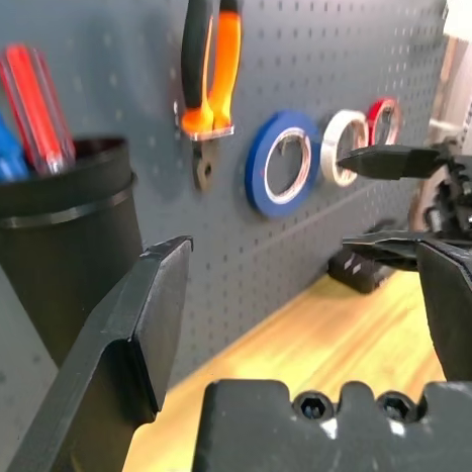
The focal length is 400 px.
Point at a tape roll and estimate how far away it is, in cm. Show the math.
Position in the image: (285, 125)
Edge pixels: (272, 216), (293, 111)
Size in the image = sqrt((293 - 272)**2 + (216 - 111)**2) = 107 px
Physical size ~ 11.5 cm
Distance = focal length * physical size / size in the image = 400 * 11.5 / 107 = 43.0 cm
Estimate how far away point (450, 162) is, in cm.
30.4
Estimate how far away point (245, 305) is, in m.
0.490
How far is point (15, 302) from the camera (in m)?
0.274
